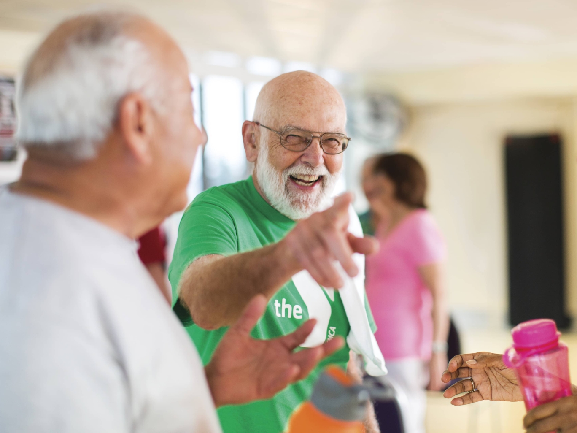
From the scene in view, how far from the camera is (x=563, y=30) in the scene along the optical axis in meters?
5.54

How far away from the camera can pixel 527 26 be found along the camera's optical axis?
5.32 meters

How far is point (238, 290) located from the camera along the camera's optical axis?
1074 millimetres

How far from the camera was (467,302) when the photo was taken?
8.10m

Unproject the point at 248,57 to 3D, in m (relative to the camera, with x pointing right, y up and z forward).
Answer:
(-0.42, 1.67, 6.40)

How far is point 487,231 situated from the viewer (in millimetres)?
7991

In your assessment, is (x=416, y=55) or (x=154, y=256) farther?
(x=416, y=55)

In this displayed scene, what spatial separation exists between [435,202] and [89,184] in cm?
788

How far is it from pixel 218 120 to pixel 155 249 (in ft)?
10.3

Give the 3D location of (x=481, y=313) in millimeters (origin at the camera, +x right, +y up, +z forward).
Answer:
(2560, -1284, 7985)

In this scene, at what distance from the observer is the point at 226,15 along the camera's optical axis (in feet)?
15.3

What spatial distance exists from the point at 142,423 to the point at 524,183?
7.65 meters

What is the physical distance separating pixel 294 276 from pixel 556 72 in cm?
672

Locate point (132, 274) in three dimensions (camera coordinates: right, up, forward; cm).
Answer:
(-20, -7, 79)

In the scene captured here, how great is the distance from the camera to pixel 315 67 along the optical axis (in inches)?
288

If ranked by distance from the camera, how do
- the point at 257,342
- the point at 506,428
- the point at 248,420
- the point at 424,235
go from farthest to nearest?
the point at 506,428, the point at 424,235, the point at 248,420, the point at 257,342

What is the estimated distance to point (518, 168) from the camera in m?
7.69

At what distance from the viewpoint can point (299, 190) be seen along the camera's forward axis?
162 cm

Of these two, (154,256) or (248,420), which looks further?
(154,256)

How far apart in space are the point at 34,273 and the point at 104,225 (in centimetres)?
12

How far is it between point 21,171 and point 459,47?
6134mm

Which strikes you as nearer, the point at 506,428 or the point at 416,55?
the point at 506,428

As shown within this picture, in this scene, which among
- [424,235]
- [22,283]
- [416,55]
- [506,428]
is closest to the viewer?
[22,283]
